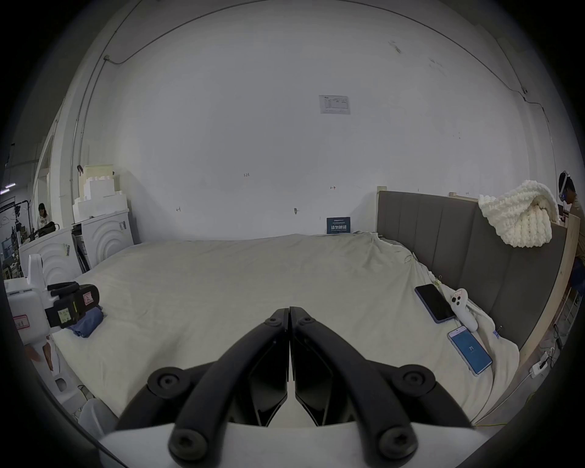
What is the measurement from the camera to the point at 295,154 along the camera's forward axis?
112.9cm

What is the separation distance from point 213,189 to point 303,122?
2.714 feet

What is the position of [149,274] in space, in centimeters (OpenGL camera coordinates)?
(-70.5, -19.7, -64.6)

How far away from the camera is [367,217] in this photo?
48.10 inches

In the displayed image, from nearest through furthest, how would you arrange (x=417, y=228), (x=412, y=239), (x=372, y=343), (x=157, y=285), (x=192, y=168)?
(x=372, y=343) < (x=157, y=285) < (x=417, y=228) < (x=412, y=239) < (x=192, y=168)

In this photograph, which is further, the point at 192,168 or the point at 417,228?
the point at 192,168

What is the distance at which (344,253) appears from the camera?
0.818m

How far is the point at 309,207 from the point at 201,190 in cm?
85.1

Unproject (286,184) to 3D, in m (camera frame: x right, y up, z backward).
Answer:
(-0.047, 0.354, -1.185)

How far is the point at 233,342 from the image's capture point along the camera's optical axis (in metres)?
0.351

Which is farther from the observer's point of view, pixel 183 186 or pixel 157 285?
pixel 183 186

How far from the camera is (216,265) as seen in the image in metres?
0.766

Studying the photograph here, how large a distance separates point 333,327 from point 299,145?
112.0 centimetres

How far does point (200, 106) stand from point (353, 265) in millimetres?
1577

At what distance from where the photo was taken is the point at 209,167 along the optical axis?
1161 millimetres

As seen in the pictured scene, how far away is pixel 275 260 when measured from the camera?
81.1 cm

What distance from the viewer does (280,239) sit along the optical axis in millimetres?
1146

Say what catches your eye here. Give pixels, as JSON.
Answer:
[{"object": "blue shirt", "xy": [90, 321]}]
